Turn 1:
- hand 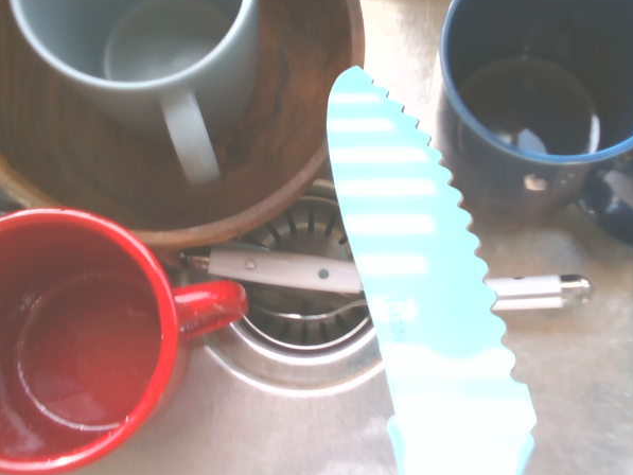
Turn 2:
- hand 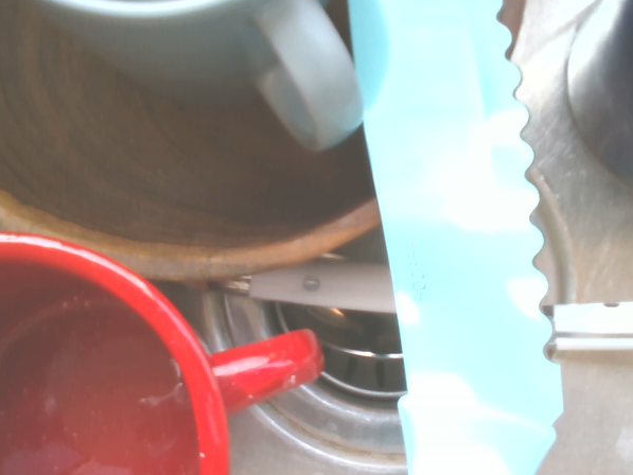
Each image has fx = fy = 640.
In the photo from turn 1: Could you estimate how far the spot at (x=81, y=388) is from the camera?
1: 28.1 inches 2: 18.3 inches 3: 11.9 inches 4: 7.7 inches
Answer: 3
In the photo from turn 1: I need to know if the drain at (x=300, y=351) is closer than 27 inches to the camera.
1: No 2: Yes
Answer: 2
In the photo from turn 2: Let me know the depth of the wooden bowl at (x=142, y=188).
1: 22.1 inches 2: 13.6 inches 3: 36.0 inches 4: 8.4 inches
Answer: 4
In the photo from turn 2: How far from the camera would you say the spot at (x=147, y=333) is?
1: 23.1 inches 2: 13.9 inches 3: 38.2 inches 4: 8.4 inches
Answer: 4
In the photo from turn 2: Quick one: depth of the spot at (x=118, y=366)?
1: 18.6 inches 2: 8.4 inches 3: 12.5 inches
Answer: 2
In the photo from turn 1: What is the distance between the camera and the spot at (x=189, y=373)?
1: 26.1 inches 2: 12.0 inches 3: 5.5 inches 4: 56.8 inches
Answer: 2
